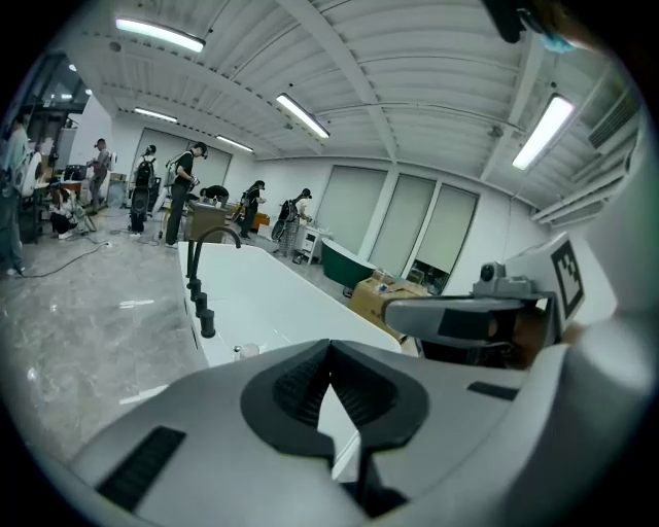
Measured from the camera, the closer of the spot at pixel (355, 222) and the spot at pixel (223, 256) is the spot at pixel (223, 256).
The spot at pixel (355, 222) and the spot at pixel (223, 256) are 3.06 m apart.
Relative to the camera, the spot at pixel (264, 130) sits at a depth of 3.37 m.
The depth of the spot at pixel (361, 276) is 2.78 m.
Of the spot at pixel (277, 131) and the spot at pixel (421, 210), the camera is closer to the spot at pixel (421, 210).
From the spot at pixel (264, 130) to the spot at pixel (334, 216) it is 3.23 m.
